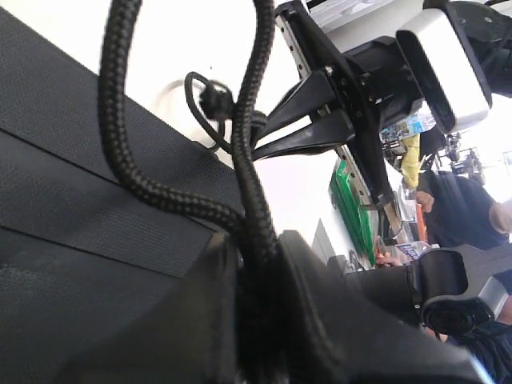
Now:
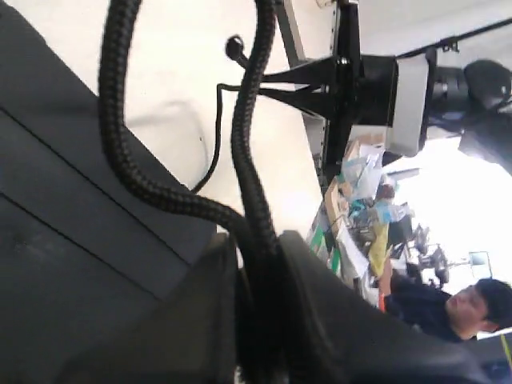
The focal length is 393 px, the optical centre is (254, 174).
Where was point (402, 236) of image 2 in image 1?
[432, 145]
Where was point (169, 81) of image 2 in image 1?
[161, 1]
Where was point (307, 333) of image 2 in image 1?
on the gripper
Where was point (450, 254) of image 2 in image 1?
[483, 156]
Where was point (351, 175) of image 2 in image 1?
hidden
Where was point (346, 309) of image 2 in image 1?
on the gripper
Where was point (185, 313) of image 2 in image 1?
on the gripper
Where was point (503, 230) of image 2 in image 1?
out of view
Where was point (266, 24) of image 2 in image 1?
moved
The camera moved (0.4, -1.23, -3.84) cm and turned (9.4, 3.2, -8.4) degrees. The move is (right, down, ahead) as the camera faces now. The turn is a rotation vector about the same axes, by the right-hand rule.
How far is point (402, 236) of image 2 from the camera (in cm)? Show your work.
Match in image 1: (432, 145)
Lens distortion: small
Without the rotation = (432, 145) rotated by (-9.4, -3.2, 8.4) degrees = (405, 234)
Parallax in x = 405 − 402 = 3 px, too small to triangulate
Estimated depth ≈ 166.0 cm
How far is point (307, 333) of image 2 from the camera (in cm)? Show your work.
Match in image 1: it moves with the camera, so can't triangulate
Estimated depth ≈ 6.6 cm
